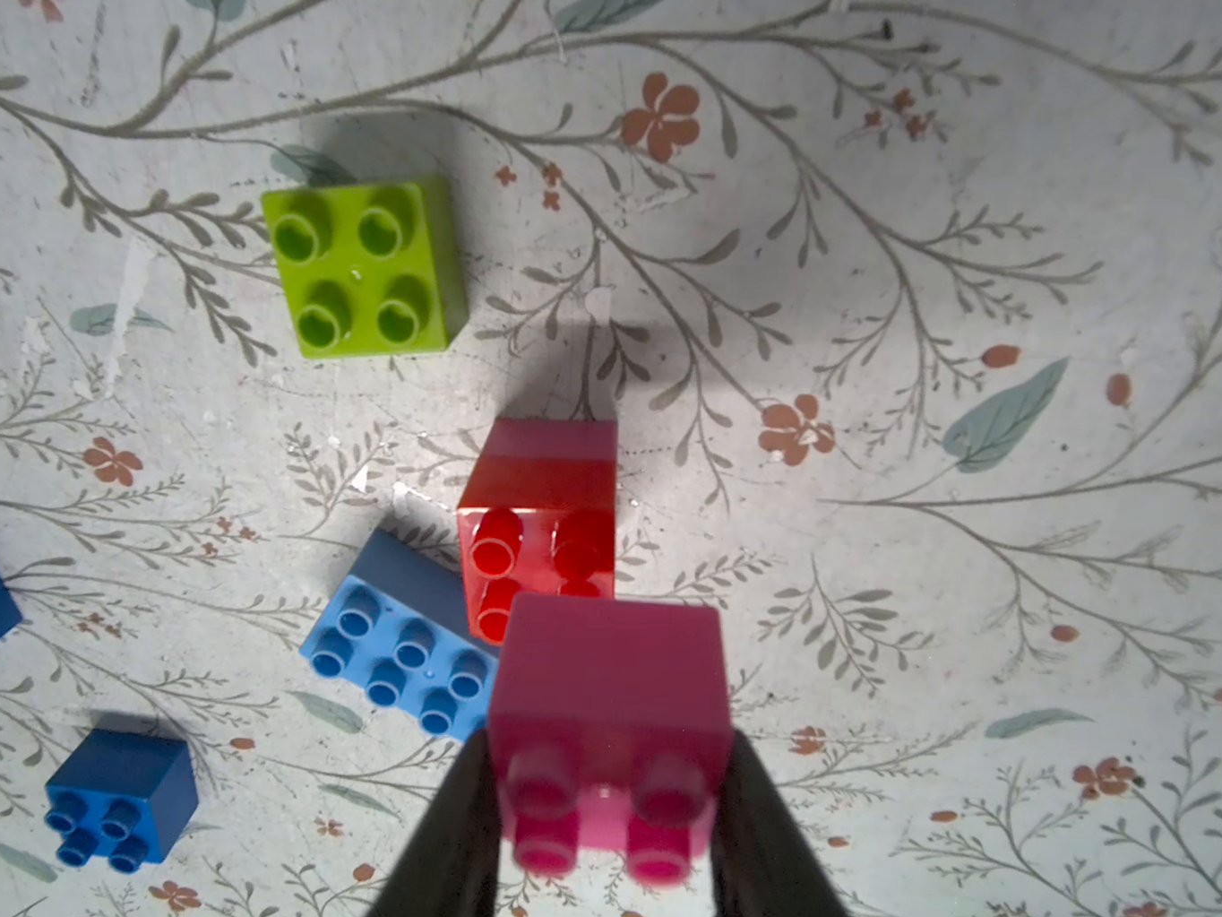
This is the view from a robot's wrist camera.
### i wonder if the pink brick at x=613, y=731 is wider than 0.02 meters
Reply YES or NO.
YES

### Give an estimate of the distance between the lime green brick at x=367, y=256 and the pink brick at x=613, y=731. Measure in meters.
About 0.093 meters.

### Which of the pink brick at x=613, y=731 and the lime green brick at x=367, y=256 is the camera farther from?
Farther: the lime green brick

